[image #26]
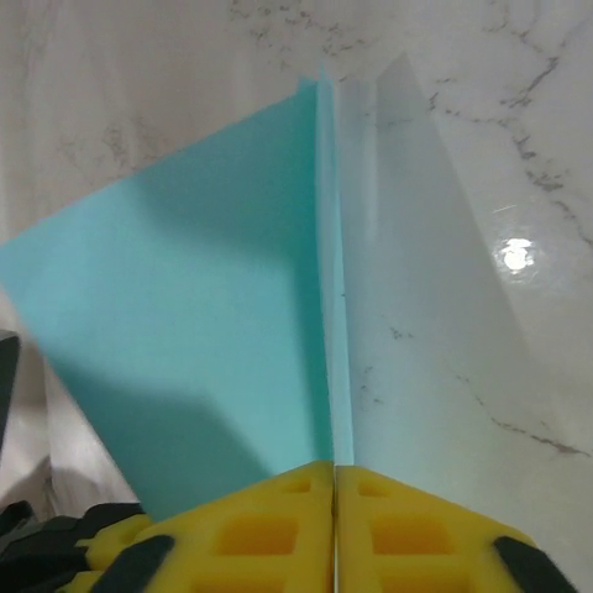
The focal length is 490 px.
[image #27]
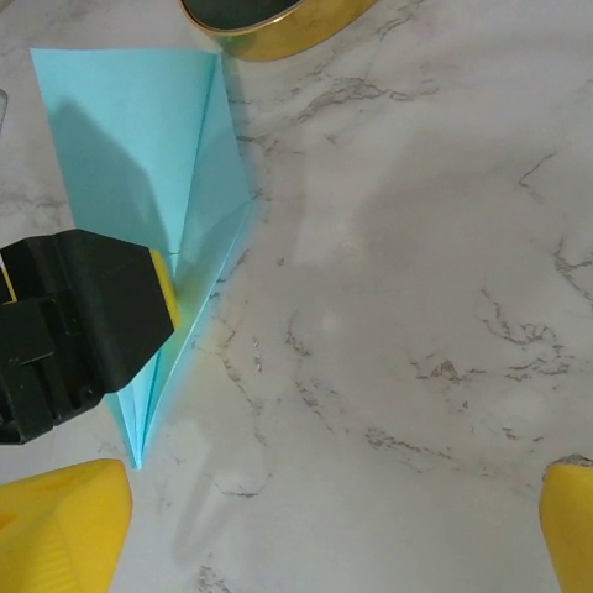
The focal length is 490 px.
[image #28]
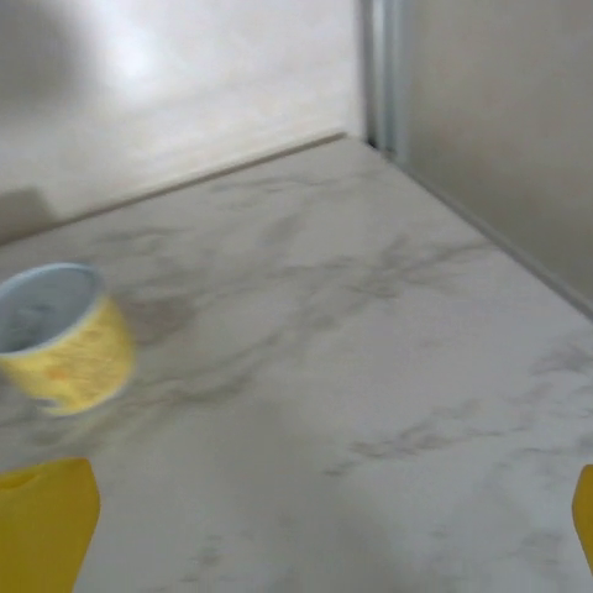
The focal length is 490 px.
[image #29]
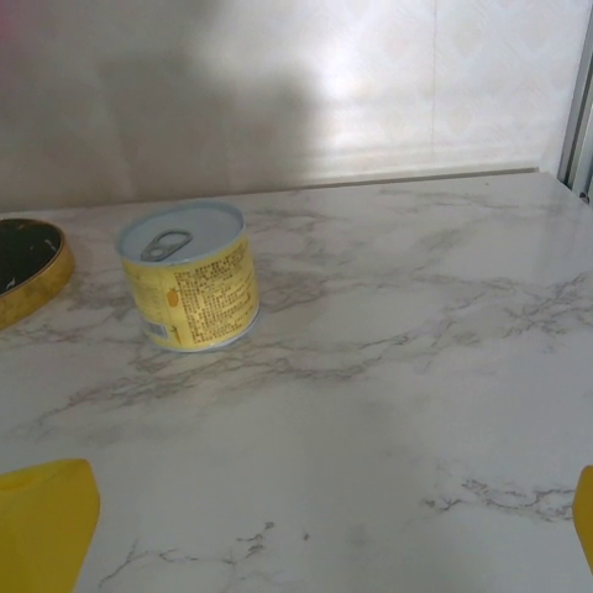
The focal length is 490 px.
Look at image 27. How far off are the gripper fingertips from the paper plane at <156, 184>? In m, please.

roughly 0.186 m

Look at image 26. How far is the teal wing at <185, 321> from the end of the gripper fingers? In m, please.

roughly 0.065 m

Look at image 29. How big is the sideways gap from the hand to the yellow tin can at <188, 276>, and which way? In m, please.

0.079 m to the left

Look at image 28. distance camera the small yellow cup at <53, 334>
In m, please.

roughly 0.267 m

